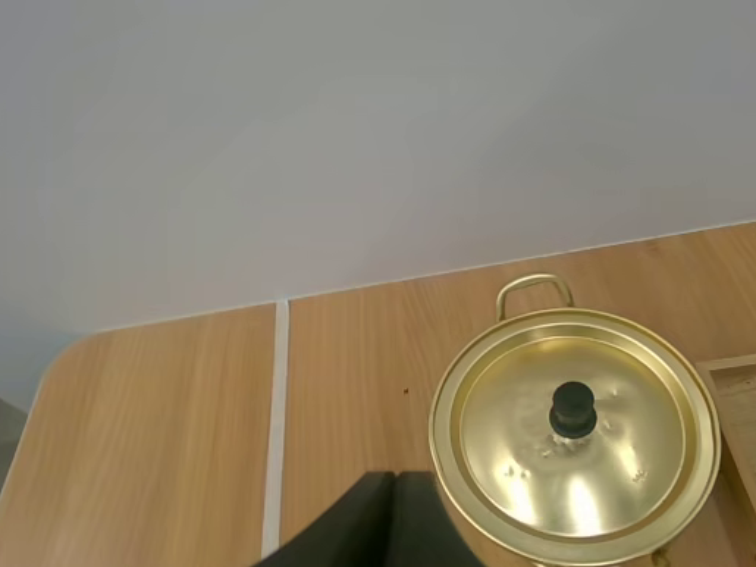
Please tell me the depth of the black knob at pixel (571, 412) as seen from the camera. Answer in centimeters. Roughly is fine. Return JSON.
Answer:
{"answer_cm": 32}
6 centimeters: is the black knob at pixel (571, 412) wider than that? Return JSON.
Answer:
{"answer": false}
